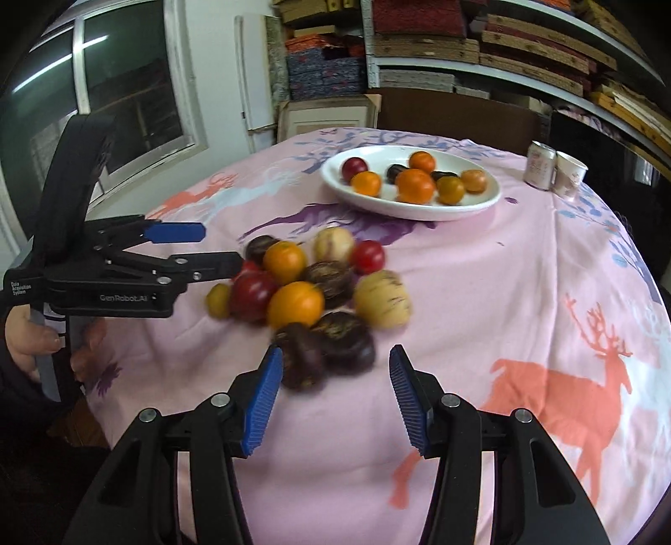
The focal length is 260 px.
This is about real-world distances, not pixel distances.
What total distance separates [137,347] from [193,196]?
333 mm

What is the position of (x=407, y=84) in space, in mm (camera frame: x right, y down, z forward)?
(359, -1035, 993)

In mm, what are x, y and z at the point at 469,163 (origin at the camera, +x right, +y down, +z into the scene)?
(219, -203, 352)

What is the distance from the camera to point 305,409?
0.140 metres

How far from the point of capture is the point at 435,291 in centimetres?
20.5

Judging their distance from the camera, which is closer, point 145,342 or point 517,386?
point 517,386

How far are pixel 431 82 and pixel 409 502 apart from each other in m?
1.461

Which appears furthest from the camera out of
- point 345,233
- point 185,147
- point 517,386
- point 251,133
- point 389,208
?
point 251,133

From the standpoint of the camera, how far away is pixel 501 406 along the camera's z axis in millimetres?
125

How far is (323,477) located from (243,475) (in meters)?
0.044

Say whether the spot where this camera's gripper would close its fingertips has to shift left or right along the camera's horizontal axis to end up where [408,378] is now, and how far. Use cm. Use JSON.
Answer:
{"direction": "right", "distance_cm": 2.6}

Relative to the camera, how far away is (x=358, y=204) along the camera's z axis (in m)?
0.279

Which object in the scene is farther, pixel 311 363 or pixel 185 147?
pixel 185 147

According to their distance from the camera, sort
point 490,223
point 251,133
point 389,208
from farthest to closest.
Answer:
point 251,133
point 490,223
point 389,208

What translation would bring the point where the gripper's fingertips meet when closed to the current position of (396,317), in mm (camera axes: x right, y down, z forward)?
(37, -16, 34)

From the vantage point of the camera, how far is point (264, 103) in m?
1.273

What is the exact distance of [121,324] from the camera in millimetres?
188

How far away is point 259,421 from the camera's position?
80 mm

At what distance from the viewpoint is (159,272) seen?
11.4cm

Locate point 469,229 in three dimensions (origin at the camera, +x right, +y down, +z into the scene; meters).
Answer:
(0.153, -0.066, 0.266)

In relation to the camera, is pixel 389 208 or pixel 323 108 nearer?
pixel 389 208

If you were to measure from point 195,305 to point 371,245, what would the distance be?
168 mm

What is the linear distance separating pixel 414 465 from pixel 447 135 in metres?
1.322

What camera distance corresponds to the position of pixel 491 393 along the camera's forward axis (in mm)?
133

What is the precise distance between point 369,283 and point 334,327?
0.124 feet

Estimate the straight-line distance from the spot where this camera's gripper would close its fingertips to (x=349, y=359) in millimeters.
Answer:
19

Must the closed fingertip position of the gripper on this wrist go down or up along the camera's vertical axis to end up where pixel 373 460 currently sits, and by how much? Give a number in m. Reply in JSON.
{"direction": "down", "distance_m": 0.056}
